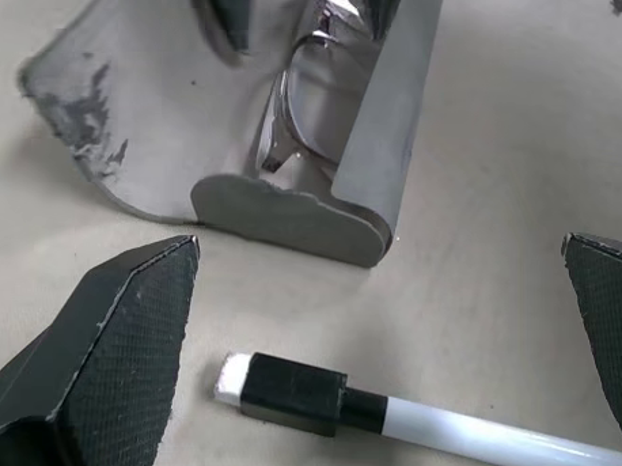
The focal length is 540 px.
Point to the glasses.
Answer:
(307,80)

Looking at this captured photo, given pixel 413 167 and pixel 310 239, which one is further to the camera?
pixel 413 167

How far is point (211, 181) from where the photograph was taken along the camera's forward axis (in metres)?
0.135

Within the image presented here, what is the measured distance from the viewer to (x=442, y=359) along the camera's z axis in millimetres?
136

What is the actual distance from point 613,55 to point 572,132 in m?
0.064

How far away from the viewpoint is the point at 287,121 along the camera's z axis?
0.606ft

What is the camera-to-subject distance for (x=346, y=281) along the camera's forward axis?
147 mm

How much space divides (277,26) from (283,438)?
0.529 ft

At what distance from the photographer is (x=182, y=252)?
0.099 meters

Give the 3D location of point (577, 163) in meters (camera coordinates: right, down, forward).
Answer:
(0.094, -0.024, 0.183)

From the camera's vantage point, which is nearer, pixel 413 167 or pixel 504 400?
pixel 504 400

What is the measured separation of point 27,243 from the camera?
5.97 inches

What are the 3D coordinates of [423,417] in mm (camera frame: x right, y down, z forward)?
(25, 41, 118)

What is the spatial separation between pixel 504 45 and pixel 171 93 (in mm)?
140

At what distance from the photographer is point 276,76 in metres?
0.198

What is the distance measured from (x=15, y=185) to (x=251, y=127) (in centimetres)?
7.5

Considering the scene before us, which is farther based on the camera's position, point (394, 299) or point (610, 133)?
point (610, 133)

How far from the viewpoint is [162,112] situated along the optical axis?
6.91 inches
